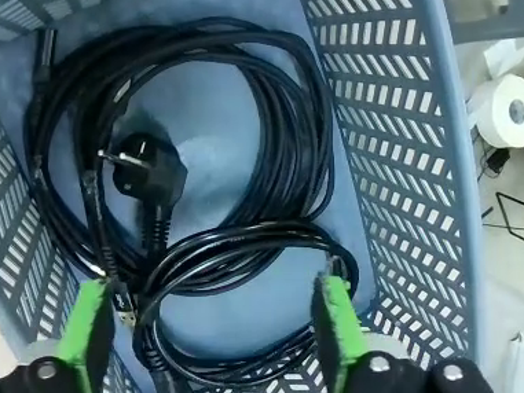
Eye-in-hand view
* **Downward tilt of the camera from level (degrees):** 65
